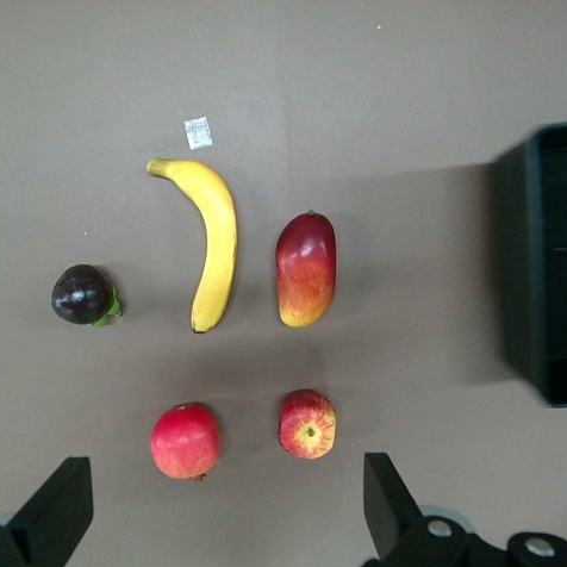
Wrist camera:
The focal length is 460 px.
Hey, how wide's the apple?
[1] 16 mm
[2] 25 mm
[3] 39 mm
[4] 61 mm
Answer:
[4]
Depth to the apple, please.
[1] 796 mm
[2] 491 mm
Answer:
[2]
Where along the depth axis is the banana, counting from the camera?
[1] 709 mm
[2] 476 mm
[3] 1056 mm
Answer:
[2]
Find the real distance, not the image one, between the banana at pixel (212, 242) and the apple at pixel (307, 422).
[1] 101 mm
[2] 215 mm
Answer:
[2]
